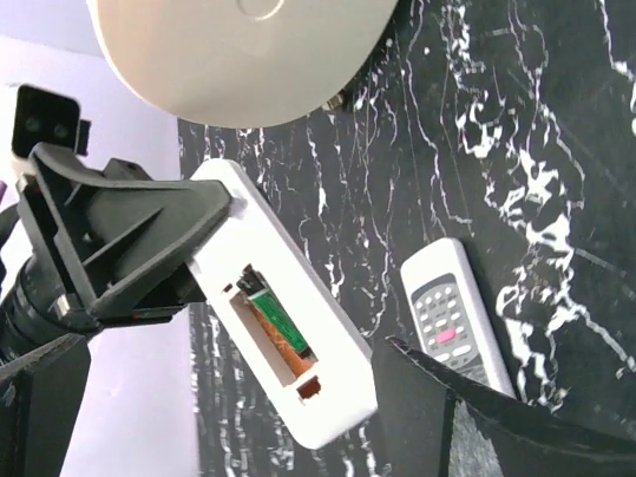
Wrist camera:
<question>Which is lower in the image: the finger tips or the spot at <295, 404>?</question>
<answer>the spot at <295, 404></answer>
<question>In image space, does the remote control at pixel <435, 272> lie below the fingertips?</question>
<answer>no</answer>
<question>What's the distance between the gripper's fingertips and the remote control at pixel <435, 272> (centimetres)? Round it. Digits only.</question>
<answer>26</answer>
